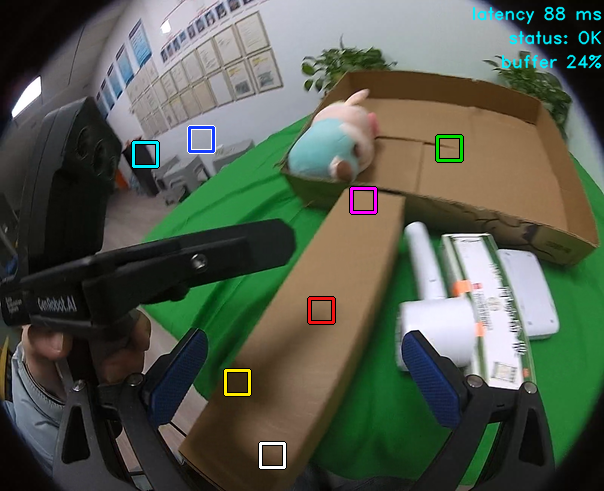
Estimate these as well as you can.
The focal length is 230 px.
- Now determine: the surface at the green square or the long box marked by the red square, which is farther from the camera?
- the surface at the green square
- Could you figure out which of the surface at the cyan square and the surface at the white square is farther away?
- the surface at the cyan square
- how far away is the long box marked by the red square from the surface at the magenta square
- 122 mm
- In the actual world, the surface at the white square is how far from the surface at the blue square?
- 2199 mm
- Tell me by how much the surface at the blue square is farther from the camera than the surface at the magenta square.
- 1513 mm
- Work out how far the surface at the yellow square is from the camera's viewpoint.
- 130 mm
